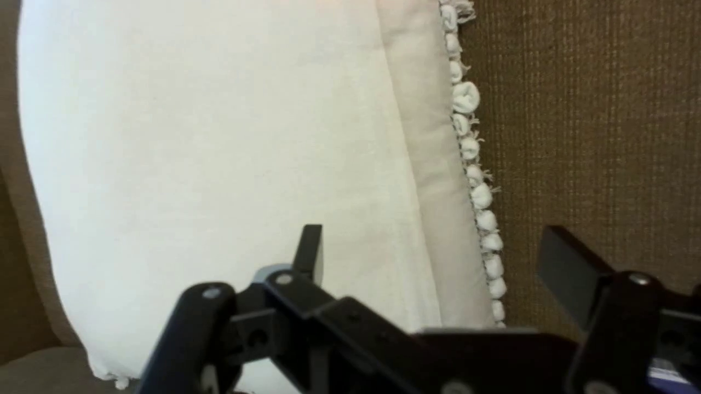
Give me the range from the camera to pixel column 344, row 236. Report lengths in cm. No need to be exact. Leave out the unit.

27

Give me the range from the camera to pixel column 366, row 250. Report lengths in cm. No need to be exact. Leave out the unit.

27

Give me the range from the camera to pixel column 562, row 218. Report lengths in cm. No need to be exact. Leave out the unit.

33

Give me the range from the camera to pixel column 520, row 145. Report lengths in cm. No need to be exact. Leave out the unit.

33

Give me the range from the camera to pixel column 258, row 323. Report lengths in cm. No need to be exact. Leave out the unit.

11

